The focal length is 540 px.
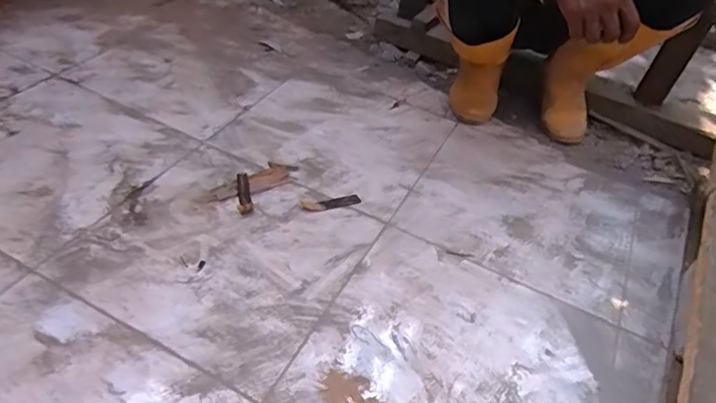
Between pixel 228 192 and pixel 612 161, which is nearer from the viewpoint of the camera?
pixel 228 192

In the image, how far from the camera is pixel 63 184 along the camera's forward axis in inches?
36.26

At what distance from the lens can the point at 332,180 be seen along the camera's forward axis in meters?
1.02

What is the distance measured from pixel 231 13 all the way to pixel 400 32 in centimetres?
47.1

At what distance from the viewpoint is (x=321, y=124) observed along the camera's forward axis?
1157 millimetres

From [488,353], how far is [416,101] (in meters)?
0.65

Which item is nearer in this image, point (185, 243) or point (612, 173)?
point (185, 243)

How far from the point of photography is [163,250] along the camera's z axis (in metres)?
0.84

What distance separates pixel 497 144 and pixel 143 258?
0.75 metres

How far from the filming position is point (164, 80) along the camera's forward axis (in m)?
1.20

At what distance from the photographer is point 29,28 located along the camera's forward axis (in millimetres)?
1337

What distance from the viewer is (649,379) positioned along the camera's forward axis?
0.80 metres

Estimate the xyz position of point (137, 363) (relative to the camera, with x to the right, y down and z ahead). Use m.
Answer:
(-0.290, 0.212, 0.700)

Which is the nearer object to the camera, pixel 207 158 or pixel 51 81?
pixel 207 158

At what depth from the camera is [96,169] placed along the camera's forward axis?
96.1 centimetres

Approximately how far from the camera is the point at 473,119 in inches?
48.38

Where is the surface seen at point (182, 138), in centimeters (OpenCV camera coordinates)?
(-35.0, -12.5, 106.6)

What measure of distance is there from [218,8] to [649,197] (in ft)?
3.85

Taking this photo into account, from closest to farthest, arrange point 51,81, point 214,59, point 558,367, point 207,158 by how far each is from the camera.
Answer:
point 558,367, point 207,158, point 51,81, point 214,59

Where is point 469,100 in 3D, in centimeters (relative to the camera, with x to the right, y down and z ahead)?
(24.7, -22.5, 122.9)

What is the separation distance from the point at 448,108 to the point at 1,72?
3.241ft

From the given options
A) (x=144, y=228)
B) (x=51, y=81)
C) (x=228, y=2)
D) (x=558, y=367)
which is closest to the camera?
(x=558, y=367)

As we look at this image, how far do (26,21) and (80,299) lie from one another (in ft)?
3.16
